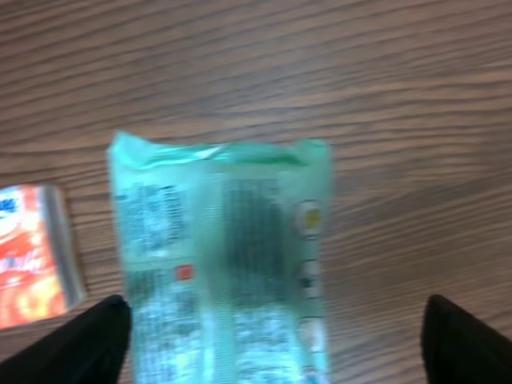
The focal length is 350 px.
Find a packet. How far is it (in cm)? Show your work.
Pixel: (20, 278)
Endpoints: (0, 190), (30, 321)
Span in the image = sqrt((30 - 0)^2 + (321 - 190)^2) = 134 px
Physical span ≈ 7.5 cm
Distance = focal length * physical span / span in the image = 350 * 7.5 / 134 = 19.6 cm
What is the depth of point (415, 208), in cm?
22.7
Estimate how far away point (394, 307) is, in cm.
22.9
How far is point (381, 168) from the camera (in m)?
0.226
